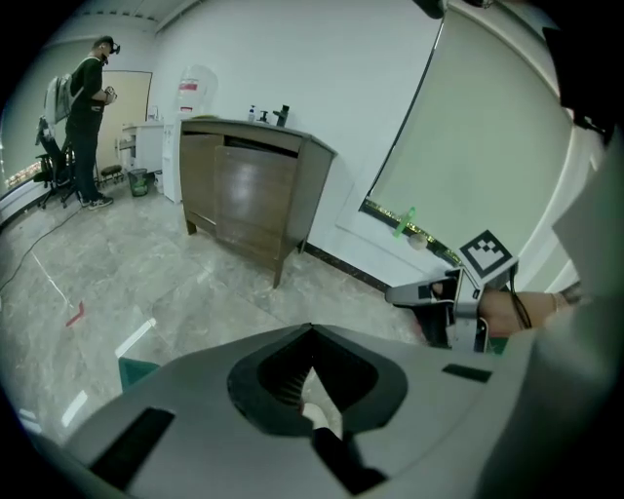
1. Is the surface at (354, 203) more remote from the camera than the surface at (231, 221)? Reply YES or NO.
YES.
2. What distance separates the surface at (379, 191) from the camera, in cm?
96.3 centimetres.
3. Can you tell how far the surface at (228, 334) is from the camera, in cm?
55.7 centimetres.
4. The surface at (379, 191) from the surface at (231, 221), distance, in cm?
97.5 centimetres.
5. which is deeper the surface at (417, 186) or the surface at (259, 158)
The surface at (417, 186).
6. What depth would a depth sensor at the camera report for the surface at (285, 249), in cm?
72.8 centimetres.
